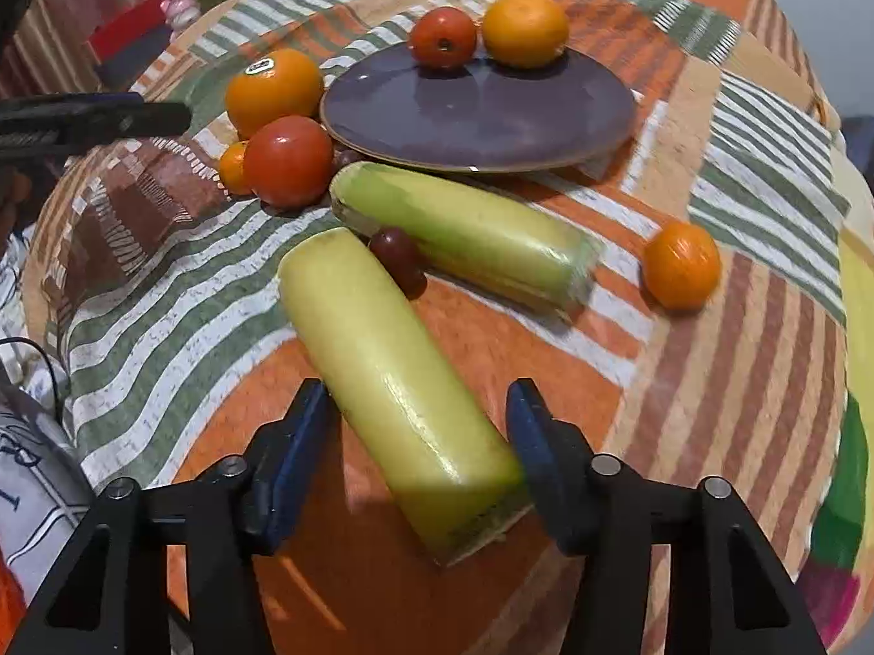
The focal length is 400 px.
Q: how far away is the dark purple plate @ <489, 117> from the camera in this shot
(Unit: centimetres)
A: The camera is 21.6 cm from the dark purple plate @ <489, 117>.
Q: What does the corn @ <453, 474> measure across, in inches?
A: 1.3 in, roughly.
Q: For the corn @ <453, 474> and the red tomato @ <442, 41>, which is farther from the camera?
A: I'd go with the red tomato.
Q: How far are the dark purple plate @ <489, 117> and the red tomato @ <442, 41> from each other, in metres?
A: My estimate is 0.070 m.
